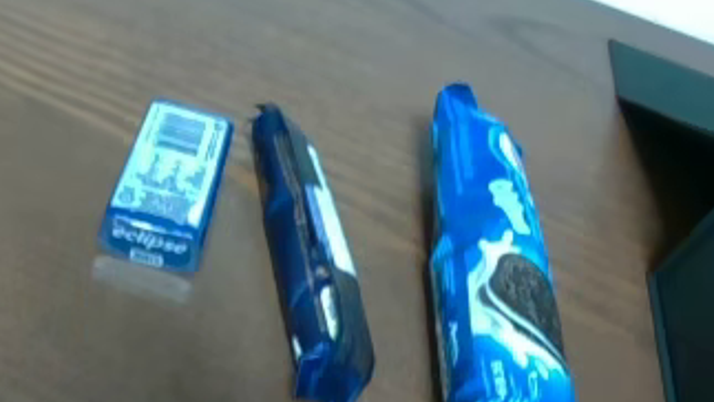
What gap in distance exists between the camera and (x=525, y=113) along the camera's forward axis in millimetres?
448

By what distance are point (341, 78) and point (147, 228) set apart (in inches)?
7.19

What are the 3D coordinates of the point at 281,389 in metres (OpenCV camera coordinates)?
(-0.028, 0.068, 0.258)

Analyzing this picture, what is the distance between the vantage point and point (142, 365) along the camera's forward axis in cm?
24.4

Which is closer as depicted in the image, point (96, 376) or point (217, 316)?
point (96, 376)

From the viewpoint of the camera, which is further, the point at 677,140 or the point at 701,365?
the point at 677,140

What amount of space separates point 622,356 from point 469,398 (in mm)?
108

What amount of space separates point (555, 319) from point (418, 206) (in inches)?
3.86

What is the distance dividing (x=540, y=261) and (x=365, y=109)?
0.142m

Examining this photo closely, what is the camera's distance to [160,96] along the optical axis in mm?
346

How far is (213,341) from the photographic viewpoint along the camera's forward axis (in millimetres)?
262

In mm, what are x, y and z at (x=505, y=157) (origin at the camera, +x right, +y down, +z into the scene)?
(64, -19, 334)

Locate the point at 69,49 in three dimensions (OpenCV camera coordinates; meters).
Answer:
(-0.146, -0.078, 0.349)

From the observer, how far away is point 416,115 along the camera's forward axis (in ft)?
1.341

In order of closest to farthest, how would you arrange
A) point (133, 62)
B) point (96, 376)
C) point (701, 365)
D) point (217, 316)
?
point (96, 376) < point (217, 316) < point (701, 365) < point (133, 62)

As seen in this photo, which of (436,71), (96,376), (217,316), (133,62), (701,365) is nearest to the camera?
(96,376)

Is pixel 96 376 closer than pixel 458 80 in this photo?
Yes

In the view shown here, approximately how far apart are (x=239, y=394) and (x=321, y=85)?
20.1 centimetres

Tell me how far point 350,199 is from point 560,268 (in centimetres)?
10.5

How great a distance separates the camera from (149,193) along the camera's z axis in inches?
10.60

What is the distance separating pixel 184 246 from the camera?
10.45 inches

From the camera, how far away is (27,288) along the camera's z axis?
0.247 meters

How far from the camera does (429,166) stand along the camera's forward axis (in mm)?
380
